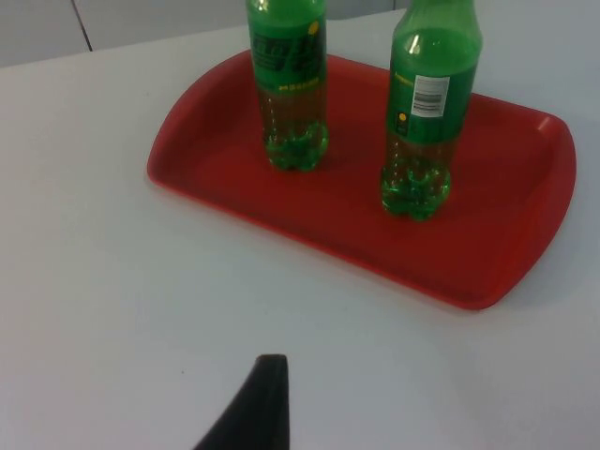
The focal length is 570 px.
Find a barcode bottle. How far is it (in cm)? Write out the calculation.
Location: (427, 112)
Opposite edges: (389, 102), (465, 112)
Size in the image = √((465 − 389)² + (112 − 102)²) = 77 px
Real size ≈ 5.6 cm
Depth = focal length × real size ÷ size in the image = 570 × 5.6 ÷ 77 = 41.5 cm
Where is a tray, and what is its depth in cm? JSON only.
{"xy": [506, 207], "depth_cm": 51.8}
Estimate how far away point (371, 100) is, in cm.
62.1
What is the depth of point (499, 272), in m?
0.468
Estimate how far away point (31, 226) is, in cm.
52.7
